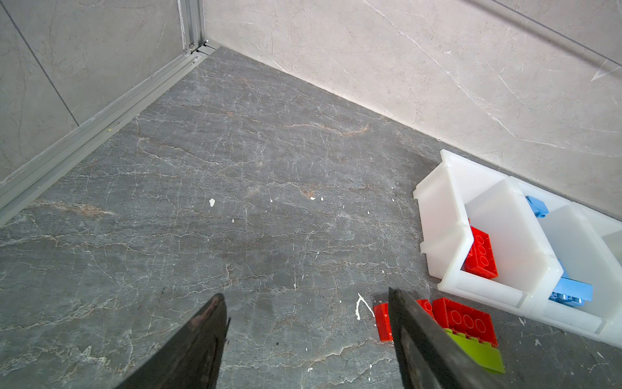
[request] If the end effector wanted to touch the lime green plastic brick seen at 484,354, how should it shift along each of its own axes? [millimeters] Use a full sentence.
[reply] In the end effector's own frame, reaching the lime green plastic brick seen at 484,354 takes a move of 181 mm right, 160 mm down and 64 mm forward.
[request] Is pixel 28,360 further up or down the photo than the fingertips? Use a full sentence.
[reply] In the photo, pixel 28,360 appears further down.
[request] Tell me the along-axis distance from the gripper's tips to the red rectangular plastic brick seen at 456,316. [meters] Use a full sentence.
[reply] The gripper's remaining advance to be level with the red rectangular plastic brick seen at 456,316 is 0.098 m.
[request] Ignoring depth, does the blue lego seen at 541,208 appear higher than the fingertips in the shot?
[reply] Yes.
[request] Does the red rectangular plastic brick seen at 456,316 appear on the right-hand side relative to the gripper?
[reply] yes
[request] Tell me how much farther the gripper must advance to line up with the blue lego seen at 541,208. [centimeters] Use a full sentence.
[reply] The approach depth from the fingertips to the blue lego seen at 541,208 is about 22.5 cm.
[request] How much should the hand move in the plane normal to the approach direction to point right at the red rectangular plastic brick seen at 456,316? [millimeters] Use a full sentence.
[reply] The in-plane displacement from the gripper axis to the red rectangular plastic brick seen at 456,316 amounts to 171 mm right and 153 mm down.
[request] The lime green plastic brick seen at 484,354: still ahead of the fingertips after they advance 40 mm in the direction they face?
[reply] yes
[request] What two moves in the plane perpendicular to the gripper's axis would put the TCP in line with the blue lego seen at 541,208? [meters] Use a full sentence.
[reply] The sideways and vertical offset from the gripper's axis to the blue lego seen at 541,208 is 0.366 m right and 0.098 m down.
